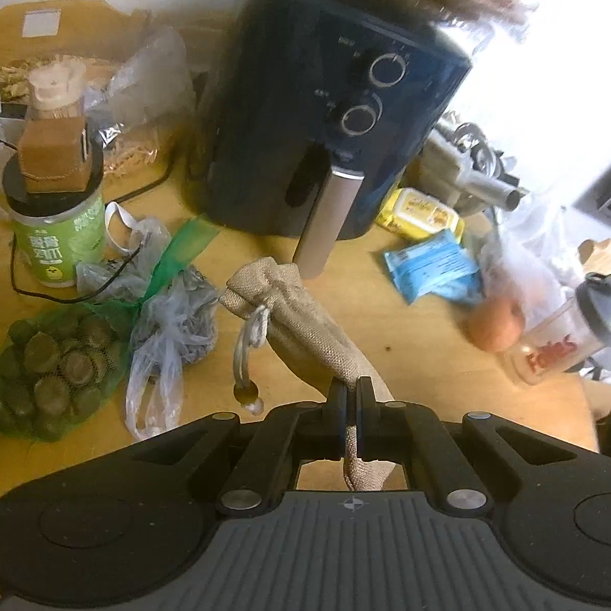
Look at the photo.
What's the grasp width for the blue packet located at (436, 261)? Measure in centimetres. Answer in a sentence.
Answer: A grasp on the blue packet located at (436, 261) requires a jaw opening of about 6.5 centimetres.
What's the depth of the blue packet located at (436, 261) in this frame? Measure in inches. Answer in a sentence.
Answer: The blue packet located at (436, 261) has a depth from the camera of 19.1 inches.
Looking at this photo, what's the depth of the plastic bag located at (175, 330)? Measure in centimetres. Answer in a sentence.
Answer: The plastic bag located at (175, 330) appears at a camera distance of 29.3 centimetres.
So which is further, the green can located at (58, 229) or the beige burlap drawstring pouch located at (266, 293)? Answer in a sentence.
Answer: Of the green can located at (58, 229) and the beige burlap drawstring pouch located at (266, 293), the one with the larger depth is the green can.
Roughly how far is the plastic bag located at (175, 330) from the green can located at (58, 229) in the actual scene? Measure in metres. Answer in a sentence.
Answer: The green can located at (58, 229) lies at a distance from the plastic bag located at (175, 330) of about 0.132 metres.
